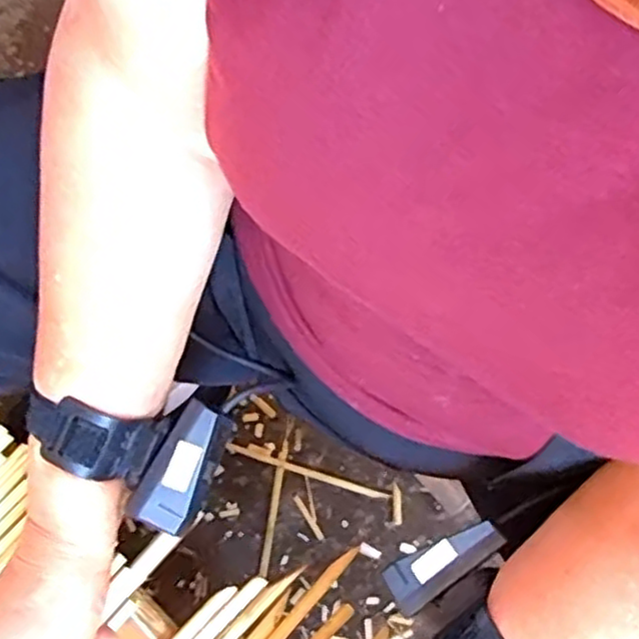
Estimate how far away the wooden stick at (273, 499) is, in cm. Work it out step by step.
Edge pixels: (286, 424), (263, 577)
True size ≈ 16.1 cm
Apparent size = √((286 - 263)² + (577 - 424)²) = 155 px
Focal length ≈ 720 px
Distance = focal length · true size / apparent size = 720 · 16.1 / 155 = 74.8 cm
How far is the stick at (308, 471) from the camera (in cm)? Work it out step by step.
Edge pixels: (227, 444), (389, 497)
True size ≈ 18.3 cm
Apparent size = √((389 - 227)² + (497 - 444)²) = 170 px
Distance = focal length · true size / apparent size = 720 · 18.3 / 170 = 77.5 cm
